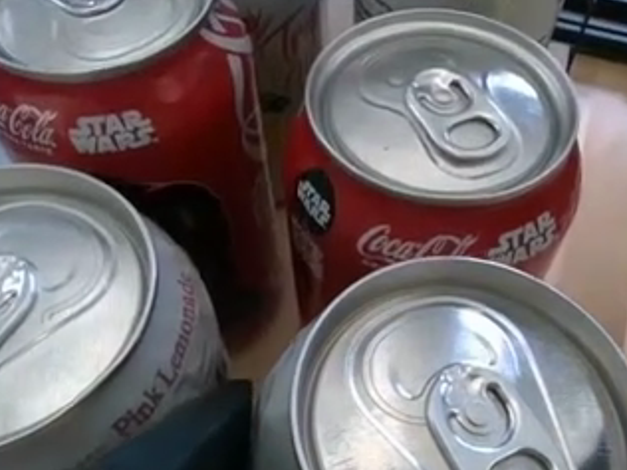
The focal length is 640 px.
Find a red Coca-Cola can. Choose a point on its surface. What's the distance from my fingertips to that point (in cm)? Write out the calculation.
Where the fingertips would meet: pixel (424, 406), depth: about 11.0 cm
Red Coca-Cola can: pixel (431, 161), depth: about 11.4 cm
Forward = object depth - fingertip depth = 11.4 - 11.0 = 0.4 cm
Right of the fingertips: about 0.2 cm
Down from the fingertips: about -4.3 cm
Total distance = sqrt(forward^2 + right^2 + down^2) = sqrt(0.4^2 + 0.2^2 + (-4.3)^2) = 4.3 cm
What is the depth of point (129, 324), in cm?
9.6
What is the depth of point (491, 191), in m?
0.111
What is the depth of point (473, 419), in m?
0.087
